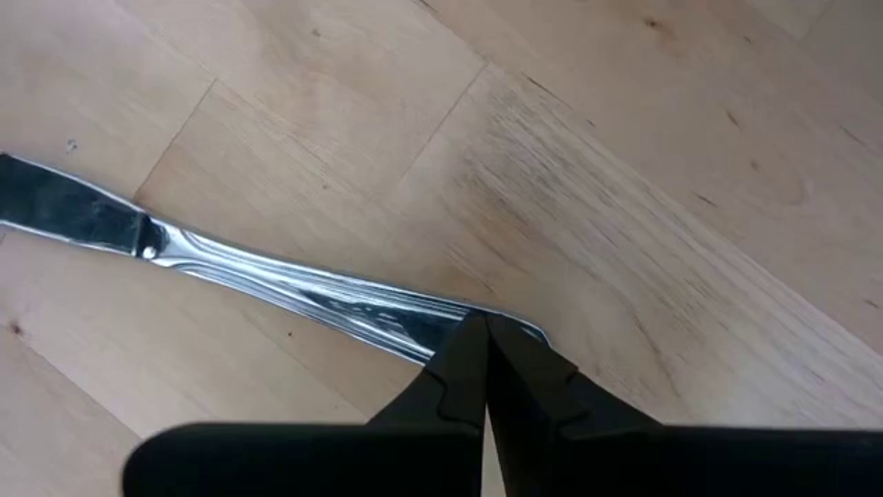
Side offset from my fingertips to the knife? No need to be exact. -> Left by 11 centimetres.
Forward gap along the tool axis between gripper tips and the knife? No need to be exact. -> Roughly 2 centimetres.
